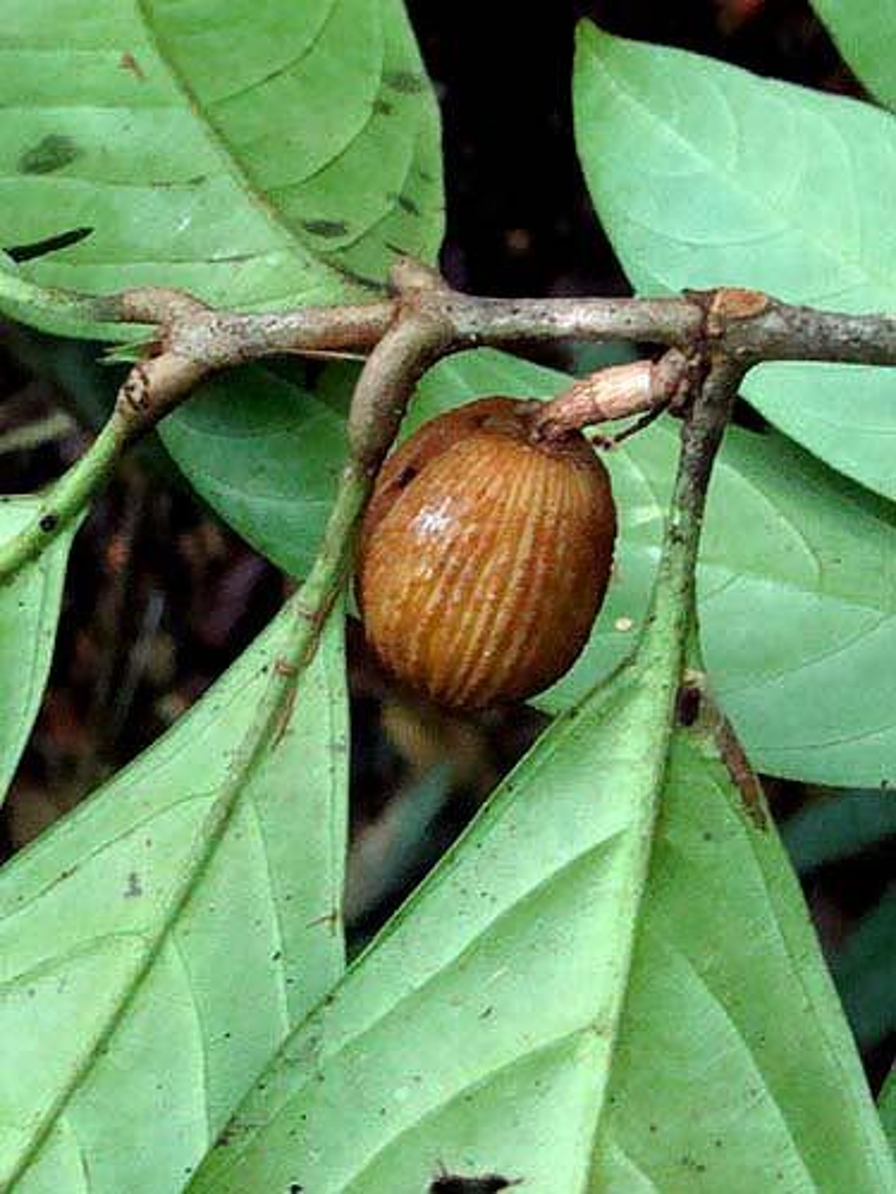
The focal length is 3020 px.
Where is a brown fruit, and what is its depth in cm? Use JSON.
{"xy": [483, 555], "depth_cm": 24.1}
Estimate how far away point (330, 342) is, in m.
0.247
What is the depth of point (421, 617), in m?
0.243
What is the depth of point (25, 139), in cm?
26.6
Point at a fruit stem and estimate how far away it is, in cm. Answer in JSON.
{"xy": [615, 395], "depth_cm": 24.1}
